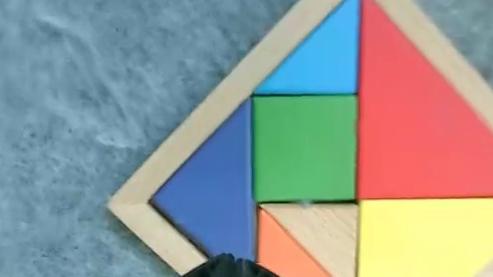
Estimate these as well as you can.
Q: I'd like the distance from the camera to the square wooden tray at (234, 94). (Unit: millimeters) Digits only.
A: 150
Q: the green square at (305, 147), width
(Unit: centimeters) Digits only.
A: 3.5
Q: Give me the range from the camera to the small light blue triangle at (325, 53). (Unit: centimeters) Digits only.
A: 14.8
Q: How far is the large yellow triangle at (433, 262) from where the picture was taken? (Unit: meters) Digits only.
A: 0.159
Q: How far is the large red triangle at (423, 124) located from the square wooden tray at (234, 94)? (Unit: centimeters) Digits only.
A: 6.5
